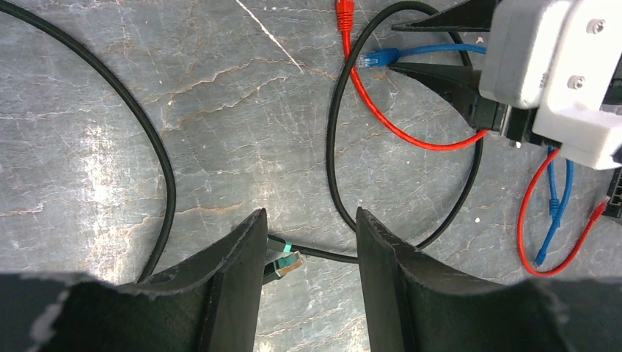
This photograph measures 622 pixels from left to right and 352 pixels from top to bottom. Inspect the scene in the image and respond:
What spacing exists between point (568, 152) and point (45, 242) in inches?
11.23

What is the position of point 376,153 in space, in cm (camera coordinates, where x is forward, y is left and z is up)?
(29.9, -5.7, 2.2)

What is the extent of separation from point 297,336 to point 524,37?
0.282 m

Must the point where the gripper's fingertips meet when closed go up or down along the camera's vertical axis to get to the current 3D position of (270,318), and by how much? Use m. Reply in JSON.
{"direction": "down", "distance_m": 0.106}

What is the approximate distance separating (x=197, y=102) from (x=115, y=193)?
83 mm

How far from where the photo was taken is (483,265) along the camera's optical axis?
15.76 inches

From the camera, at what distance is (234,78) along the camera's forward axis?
0.763 feet

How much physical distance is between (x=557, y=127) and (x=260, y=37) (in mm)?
196

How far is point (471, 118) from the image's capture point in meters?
0.198

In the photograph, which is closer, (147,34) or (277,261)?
(147,34)

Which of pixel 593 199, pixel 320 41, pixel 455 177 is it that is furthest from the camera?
pixel 593 199

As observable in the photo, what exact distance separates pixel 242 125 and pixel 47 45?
122 millimetres

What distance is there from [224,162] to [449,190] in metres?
0.245

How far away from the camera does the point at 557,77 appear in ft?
0.399

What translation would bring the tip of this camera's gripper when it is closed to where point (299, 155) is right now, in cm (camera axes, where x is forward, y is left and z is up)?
(11.6, 1.2, 3.6)

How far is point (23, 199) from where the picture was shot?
0.191 meters

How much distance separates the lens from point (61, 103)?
0.627ft

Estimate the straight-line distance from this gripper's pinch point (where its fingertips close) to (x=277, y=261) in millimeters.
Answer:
123

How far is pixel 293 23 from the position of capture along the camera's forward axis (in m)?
0.245

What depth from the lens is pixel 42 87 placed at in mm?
186

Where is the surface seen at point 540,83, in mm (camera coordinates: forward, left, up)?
(124, -89, 37)

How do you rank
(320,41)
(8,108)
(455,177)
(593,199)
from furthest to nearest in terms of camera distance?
(593,199) > (455,177) > (320,41) > (8,108)

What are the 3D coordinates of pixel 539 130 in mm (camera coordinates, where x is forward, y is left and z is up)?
(132, -94, 20)

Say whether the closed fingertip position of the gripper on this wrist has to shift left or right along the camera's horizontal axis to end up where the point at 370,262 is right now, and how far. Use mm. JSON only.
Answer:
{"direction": "right", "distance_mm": 20}

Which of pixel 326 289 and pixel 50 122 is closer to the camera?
pixel 50 122

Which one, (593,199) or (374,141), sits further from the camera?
(593,199)

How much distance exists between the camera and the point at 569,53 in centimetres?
11.8
